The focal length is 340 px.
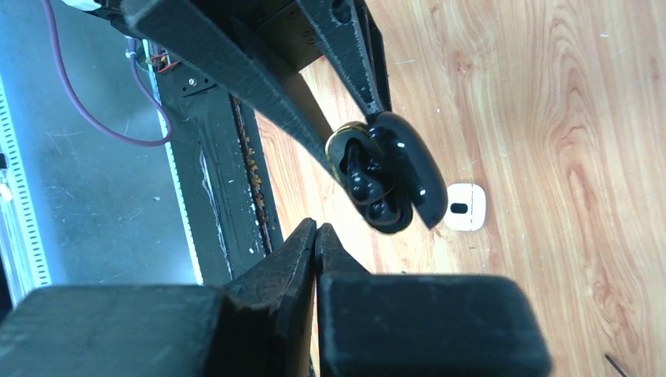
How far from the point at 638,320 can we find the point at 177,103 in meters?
0.64

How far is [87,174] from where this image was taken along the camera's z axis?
57.9 centimetres

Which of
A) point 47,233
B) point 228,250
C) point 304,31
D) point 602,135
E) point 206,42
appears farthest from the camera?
point 47,233

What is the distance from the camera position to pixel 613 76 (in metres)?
0.34

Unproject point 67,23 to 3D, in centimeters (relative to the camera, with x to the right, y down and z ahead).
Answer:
(-44.2, -27.6, 56.3)

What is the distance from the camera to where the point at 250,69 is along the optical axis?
0.13m

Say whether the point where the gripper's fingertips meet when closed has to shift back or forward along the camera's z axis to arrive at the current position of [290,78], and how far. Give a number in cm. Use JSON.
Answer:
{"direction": "forward", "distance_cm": 1.9}

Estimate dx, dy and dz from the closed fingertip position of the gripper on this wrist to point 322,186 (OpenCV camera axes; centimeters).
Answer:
(-0.4, -1.8, 30.1)

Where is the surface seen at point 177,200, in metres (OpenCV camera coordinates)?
(-0.236, 0.022, 0.522)

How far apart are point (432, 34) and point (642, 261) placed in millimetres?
331

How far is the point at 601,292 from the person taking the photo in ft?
1.19

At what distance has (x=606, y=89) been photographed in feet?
1.13

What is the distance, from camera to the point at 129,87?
1.752 ft

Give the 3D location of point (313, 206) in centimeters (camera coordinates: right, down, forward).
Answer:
(-2.1, 2.8, 45.7)

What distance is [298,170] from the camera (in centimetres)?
45.9

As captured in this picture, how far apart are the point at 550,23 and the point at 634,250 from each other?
0.26m

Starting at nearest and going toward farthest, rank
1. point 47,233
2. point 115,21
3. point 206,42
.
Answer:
point 206,42
point 115,21
point 47,233

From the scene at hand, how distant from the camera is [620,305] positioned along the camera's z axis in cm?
35.8

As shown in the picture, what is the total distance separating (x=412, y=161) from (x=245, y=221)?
0.40 m

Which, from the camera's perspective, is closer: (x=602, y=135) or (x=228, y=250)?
(x=602, y=135)

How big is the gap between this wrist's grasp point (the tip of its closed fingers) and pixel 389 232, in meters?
0.03

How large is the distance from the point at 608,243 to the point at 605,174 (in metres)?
0.07

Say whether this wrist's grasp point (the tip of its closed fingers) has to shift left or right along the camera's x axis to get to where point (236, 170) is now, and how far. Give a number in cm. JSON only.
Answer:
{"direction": "left", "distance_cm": 13.0}

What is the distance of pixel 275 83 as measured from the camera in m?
0.14

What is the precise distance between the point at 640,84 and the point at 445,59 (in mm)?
192

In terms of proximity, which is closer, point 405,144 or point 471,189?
point 405,144

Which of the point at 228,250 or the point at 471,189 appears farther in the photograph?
the point at 228,250
